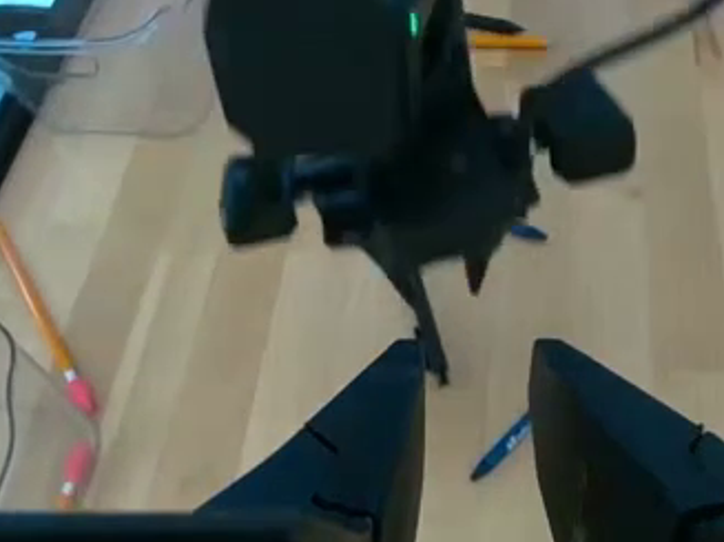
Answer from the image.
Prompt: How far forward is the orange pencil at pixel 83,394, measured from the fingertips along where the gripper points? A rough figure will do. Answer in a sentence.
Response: The along-axis distance from the fingertips to the orange pencil at pixel 83,394 works out to 0.29 m.

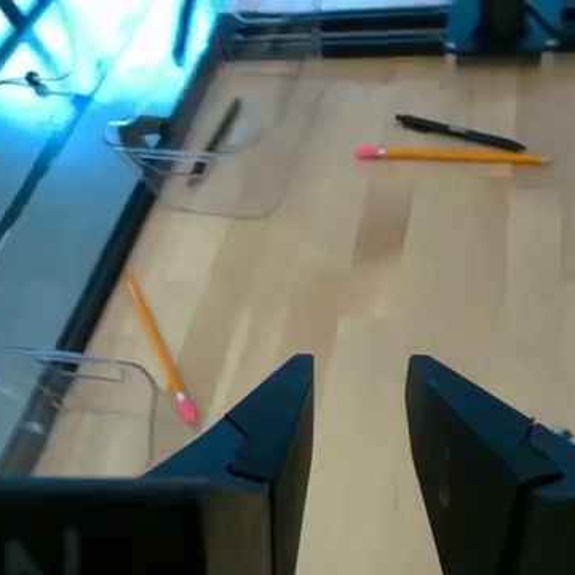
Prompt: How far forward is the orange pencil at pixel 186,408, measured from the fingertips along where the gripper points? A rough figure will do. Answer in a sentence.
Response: The along-axis distance from the fingertips to the orange pencil at pixel 186,408 works out to 0.29 m.

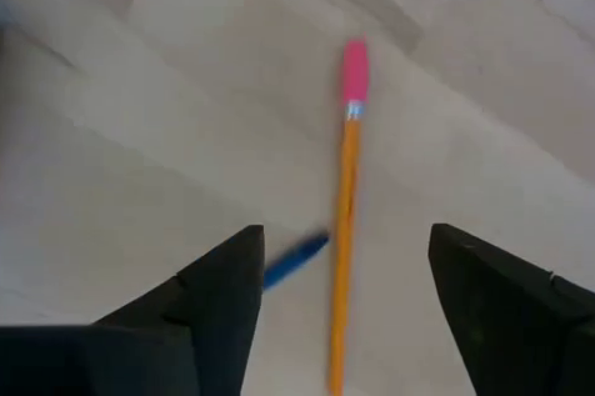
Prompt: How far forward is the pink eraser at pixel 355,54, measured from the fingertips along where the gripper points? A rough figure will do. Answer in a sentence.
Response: The along-axis distance from the fingertips to the pink eraser at pixel 355,54 works out to 0.08 m.

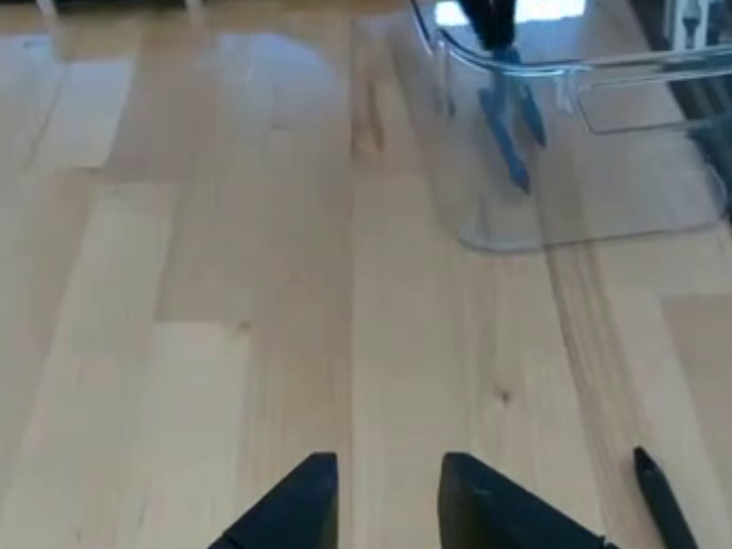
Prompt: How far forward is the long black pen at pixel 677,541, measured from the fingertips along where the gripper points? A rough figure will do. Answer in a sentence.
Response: The along-axis distance from the fingertips to the long black pen at pixel 677,541 works out to 0.12 m.

